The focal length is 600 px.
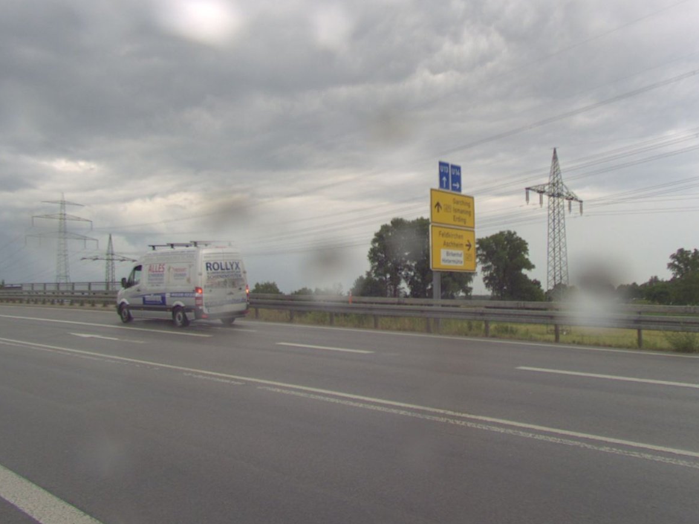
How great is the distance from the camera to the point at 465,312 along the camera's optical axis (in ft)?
52.7

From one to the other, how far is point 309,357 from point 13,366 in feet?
18.6

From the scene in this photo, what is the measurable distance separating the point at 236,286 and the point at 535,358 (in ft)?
31.2

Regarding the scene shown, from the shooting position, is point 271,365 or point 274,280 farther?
point 274,280

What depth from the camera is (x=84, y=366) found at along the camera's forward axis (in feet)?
37.9

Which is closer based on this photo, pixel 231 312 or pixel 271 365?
pixel 271 365

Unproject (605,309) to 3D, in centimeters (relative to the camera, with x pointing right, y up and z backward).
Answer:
(592, -107, -1365)

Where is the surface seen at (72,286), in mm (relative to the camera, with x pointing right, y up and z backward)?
(-16379, -1439, -36459)

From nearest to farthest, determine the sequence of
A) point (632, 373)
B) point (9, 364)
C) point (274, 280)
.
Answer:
point (632, 373) < point (9, 364) < point (274, 280)

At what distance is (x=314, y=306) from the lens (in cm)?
2032

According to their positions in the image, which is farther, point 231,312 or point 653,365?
point 231,312

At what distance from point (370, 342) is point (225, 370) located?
506cm

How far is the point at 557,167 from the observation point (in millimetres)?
77558

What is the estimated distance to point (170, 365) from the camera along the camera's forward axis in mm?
11261

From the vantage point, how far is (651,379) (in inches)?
336

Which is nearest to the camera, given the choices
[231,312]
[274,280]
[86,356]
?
[86,356]

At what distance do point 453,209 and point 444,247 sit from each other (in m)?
1.35

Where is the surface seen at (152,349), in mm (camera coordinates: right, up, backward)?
(-4450, -1934, -13810)

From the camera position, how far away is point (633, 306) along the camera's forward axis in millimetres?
13225

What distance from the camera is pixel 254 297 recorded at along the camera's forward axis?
18.1 meters

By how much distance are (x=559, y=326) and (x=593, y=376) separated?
5608 mm

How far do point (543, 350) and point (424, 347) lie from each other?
2601 millimetres

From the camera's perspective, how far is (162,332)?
62.8ft
